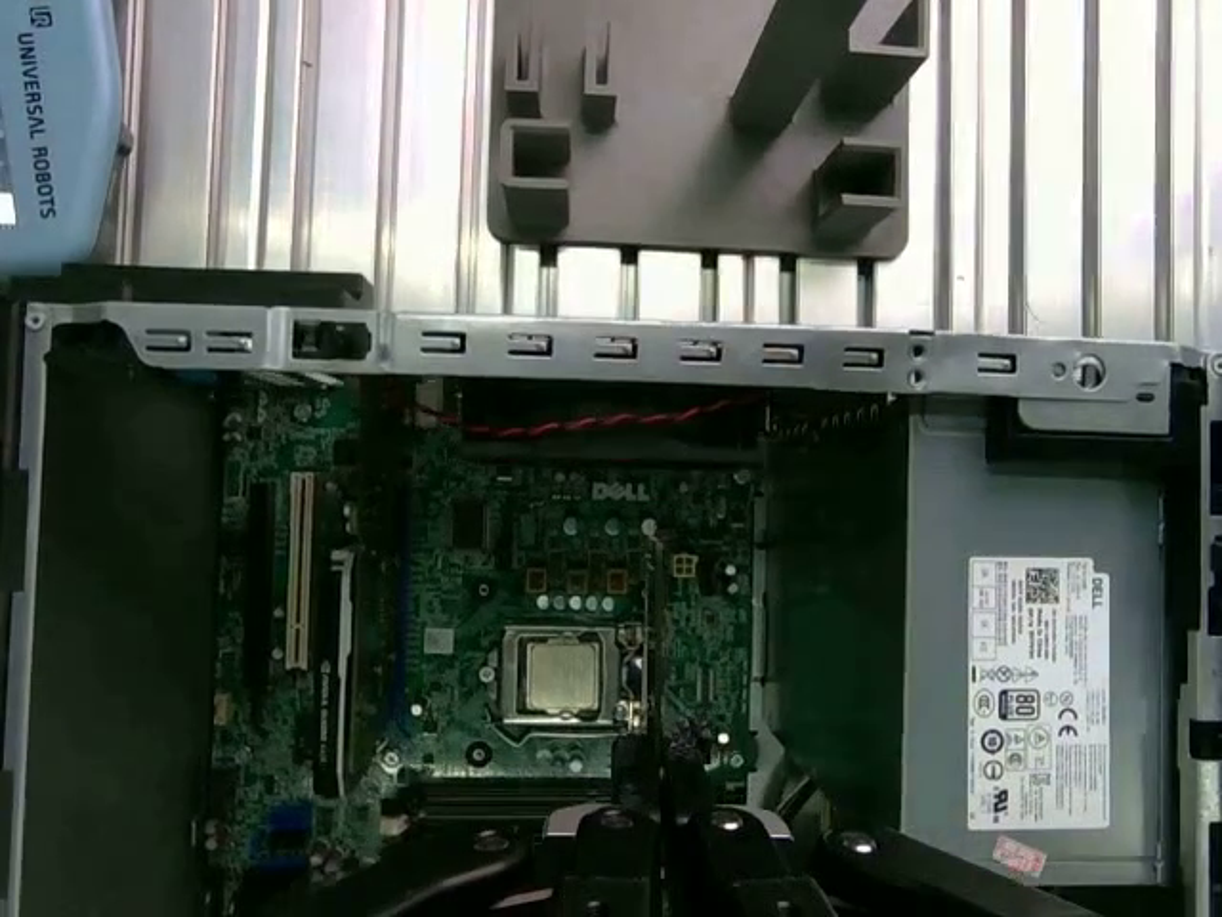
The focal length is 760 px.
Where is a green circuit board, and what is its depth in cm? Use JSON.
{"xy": [440, 616], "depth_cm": 34.6}
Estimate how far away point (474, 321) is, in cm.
19.3
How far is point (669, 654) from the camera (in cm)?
35.2
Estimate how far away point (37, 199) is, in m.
0.316
